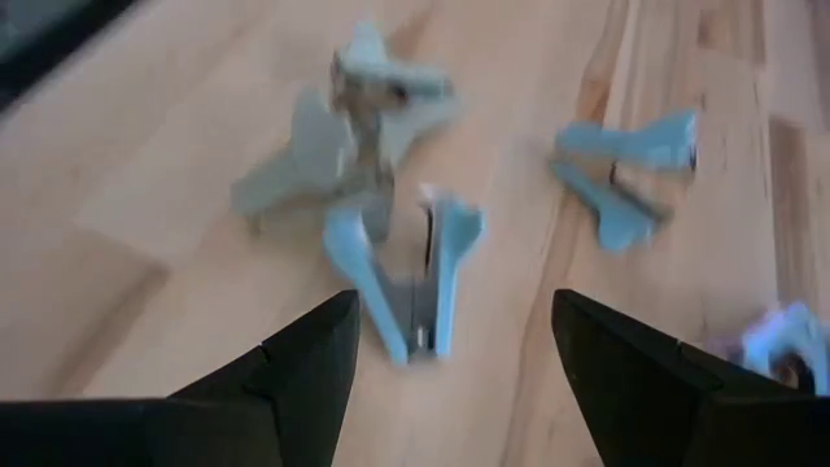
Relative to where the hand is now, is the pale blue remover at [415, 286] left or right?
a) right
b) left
b
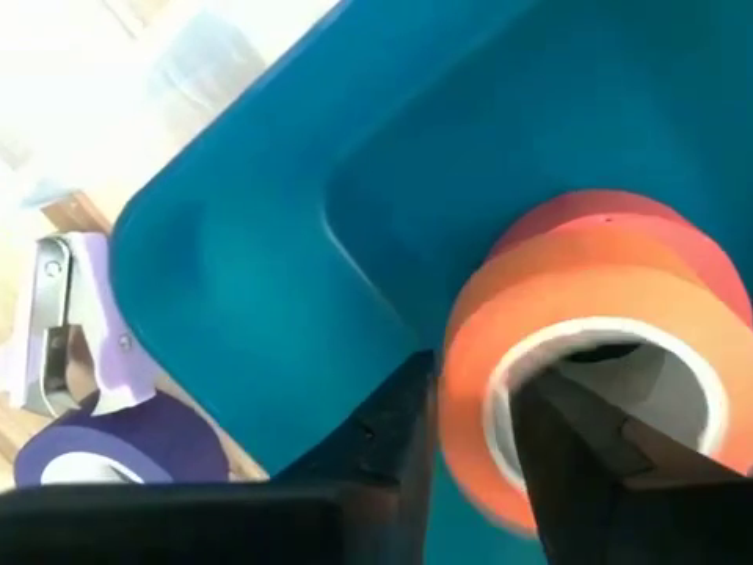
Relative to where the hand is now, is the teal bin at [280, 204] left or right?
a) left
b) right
a
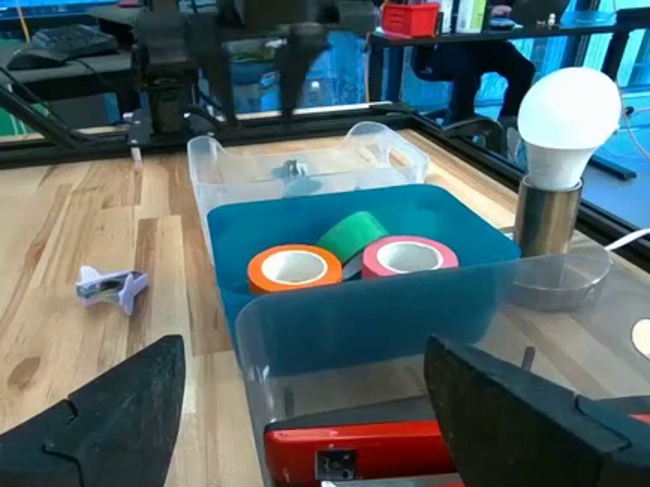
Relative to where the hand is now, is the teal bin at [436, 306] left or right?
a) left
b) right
b
